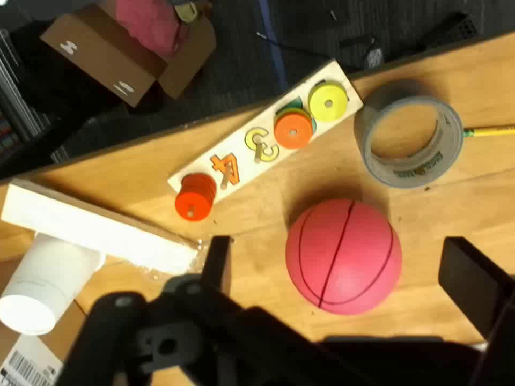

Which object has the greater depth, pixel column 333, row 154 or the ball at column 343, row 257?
Pixel column 333, row 154
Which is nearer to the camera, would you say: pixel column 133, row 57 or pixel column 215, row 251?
Pixel column 215, row 251
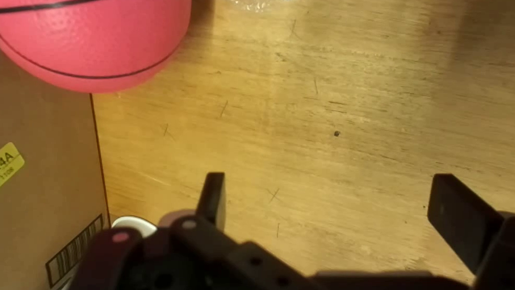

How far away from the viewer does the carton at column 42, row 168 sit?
32.2 centimetres
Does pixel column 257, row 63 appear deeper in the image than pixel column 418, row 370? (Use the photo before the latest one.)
Yes
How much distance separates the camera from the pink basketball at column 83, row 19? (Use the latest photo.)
18.6 centimetres
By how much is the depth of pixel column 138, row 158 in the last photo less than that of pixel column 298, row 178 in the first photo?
6.3 centimetres
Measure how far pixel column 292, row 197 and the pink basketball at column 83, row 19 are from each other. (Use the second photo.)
20.9 centimetres
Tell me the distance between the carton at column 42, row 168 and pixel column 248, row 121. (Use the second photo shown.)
17.8 centimetres
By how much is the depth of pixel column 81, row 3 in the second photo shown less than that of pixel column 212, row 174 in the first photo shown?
24.1 centimetres
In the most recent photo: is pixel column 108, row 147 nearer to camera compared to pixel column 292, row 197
No
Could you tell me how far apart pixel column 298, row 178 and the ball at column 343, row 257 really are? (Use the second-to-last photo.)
11.2 centimetres
